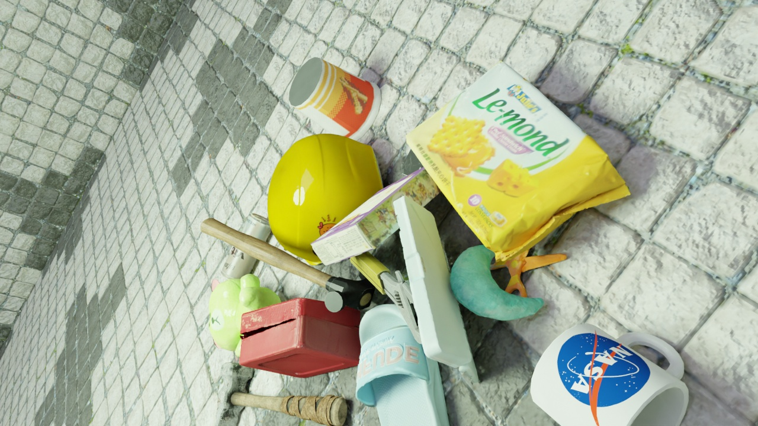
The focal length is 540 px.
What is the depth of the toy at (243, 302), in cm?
96.7
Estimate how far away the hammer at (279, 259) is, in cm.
81.7
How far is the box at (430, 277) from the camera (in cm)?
62.6
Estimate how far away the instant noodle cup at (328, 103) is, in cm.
96.5
